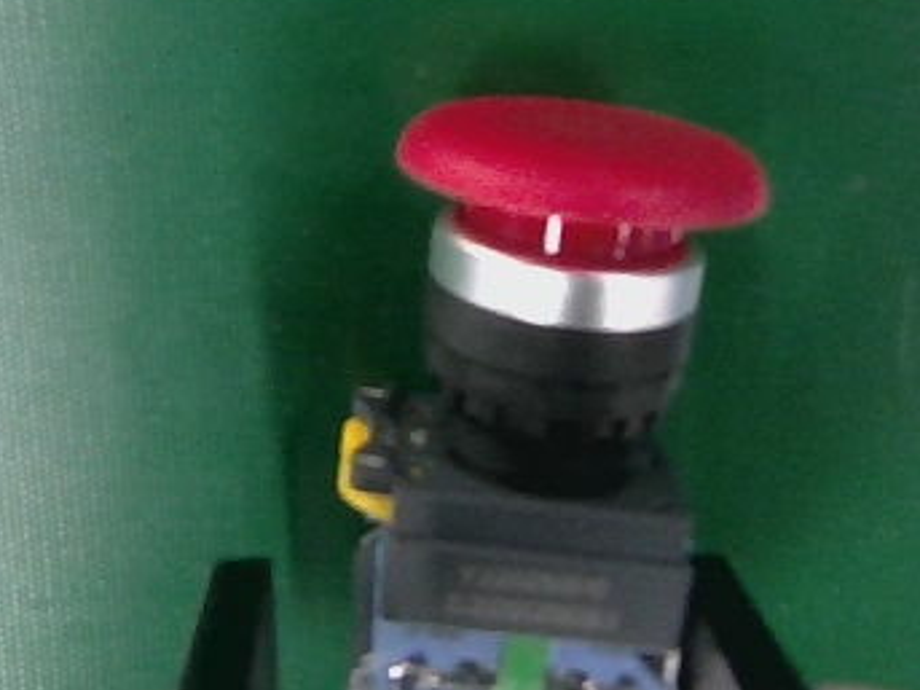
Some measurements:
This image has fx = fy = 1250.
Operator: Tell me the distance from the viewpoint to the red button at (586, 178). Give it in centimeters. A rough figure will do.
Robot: Approximately 13 centimeters
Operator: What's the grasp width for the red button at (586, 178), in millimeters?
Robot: Approximately 18 millimeters
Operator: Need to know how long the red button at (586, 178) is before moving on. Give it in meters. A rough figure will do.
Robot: Approximately 0.04 meters
